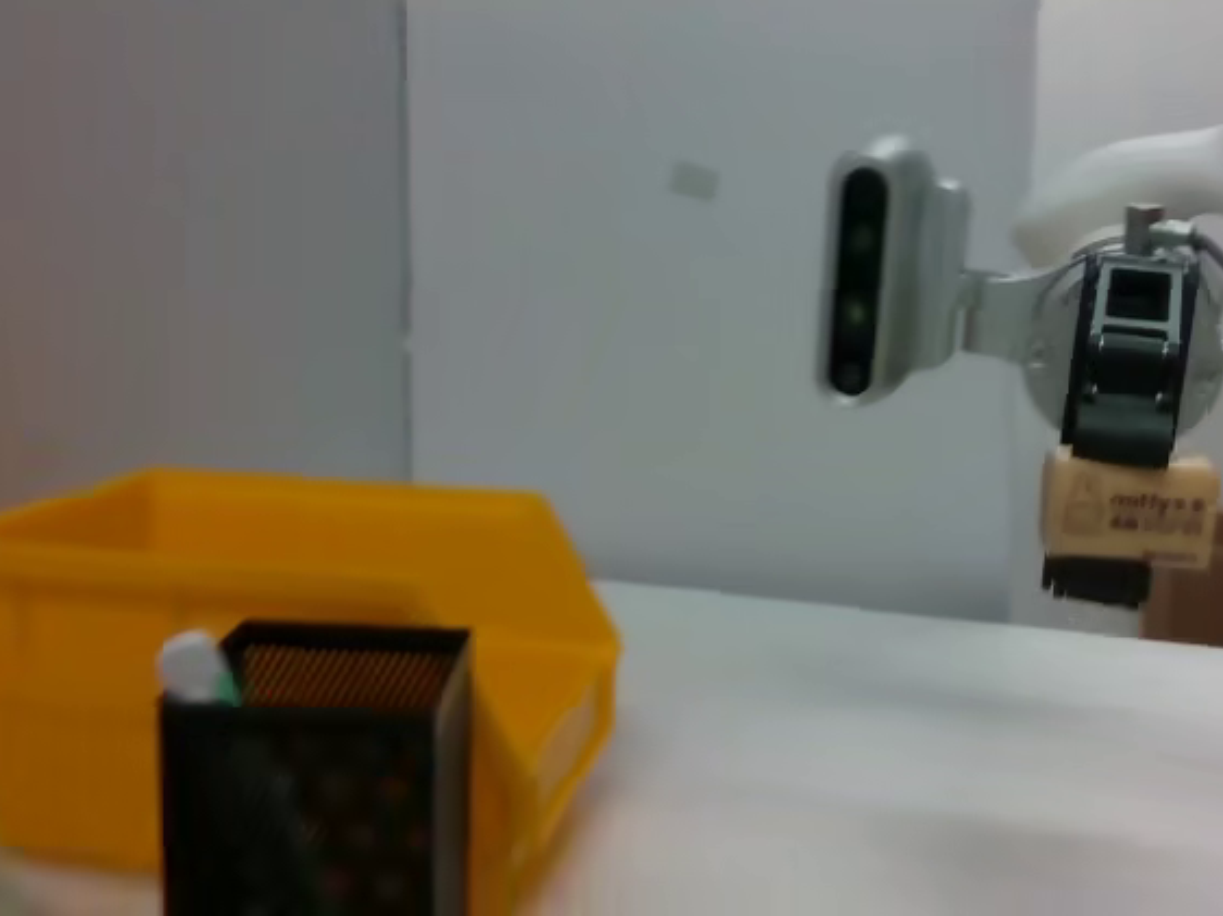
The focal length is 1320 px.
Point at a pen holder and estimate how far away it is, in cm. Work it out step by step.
Position in the image: (316, 797)
Edges: (162, 769), (468, 769)
Apparent size = 468 - 162 = 306 px
Real size ≈ 8.5 cm
Depth = focal length × real size / apparent size = 1320 × 8.5 / 306 = 36.7 cm
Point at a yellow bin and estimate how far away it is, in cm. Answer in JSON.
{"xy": [81, 579], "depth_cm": 45.1}
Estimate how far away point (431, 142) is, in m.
0.897
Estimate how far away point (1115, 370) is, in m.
0.413
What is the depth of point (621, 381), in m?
0.883
